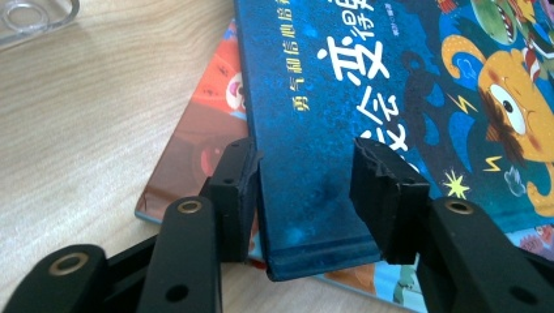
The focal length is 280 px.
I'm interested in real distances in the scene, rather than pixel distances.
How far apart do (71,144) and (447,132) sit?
176mm

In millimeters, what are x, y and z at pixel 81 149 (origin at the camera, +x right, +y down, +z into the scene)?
(-78, -3, 112)

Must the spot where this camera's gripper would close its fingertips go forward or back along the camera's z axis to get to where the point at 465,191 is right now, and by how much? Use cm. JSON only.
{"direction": "forward", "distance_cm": 2.6}

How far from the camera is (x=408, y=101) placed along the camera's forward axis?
5.67 inches

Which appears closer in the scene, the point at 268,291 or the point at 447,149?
the point at 268,291

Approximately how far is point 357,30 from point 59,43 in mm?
139

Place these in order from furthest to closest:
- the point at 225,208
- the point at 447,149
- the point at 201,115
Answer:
the point at 447,149 → the point at 201,115 → the point at 225,208

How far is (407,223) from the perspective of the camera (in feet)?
0.240

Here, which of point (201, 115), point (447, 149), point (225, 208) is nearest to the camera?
point (225, 208)

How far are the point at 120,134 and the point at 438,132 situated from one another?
0.152m

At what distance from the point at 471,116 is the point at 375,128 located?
0.262ft

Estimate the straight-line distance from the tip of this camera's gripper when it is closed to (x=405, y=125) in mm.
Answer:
60

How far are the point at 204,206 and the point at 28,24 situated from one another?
0.398 ft

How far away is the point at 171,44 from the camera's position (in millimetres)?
140

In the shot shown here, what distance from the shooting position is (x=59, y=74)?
11.7 centimetres

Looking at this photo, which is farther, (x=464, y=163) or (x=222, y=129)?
(x=464, y=163)

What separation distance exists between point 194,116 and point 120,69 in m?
0.047

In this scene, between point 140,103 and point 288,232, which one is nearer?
point 288,232

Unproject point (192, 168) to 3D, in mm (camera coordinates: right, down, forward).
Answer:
(-31, 5, 105)

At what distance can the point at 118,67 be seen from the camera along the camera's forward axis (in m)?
0.127

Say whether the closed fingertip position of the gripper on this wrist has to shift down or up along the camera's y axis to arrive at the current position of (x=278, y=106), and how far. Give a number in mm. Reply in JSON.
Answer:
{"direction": "up", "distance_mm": 21}

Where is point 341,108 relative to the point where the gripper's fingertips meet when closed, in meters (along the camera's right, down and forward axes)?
(0.018, -0.022, 0.009)

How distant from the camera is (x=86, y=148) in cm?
11.3

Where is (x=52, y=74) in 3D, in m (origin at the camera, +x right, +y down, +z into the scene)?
(-0.093, -0.034, 0.117)

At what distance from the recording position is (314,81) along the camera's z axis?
4.69 inches

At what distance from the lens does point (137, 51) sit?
0.435 ft

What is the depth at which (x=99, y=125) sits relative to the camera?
0.117m
